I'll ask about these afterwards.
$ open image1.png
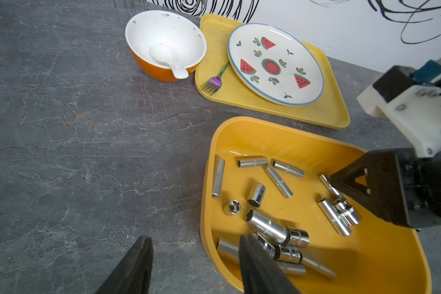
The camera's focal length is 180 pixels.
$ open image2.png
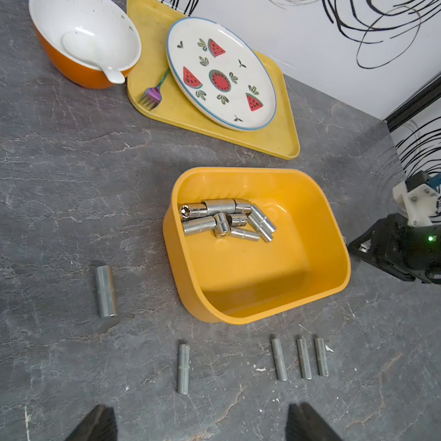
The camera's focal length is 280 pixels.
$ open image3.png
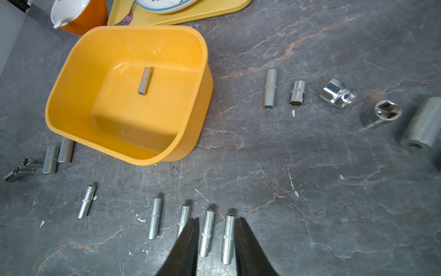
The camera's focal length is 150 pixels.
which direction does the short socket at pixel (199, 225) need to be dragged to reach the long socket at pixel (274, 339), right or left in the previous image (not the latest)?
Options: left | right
right
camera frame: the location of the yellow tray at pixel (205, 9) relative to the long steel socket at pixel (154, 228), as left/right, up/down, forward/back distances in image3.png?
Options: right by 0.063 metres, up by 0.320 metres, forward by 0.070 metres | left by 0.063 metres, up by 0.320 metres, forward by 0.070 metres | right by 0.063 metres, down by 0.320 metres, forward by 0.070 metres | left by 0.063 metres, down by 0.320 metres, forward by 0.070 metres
right by 0.063 metres, up by 0.320 metres, forward by 0.070 metres
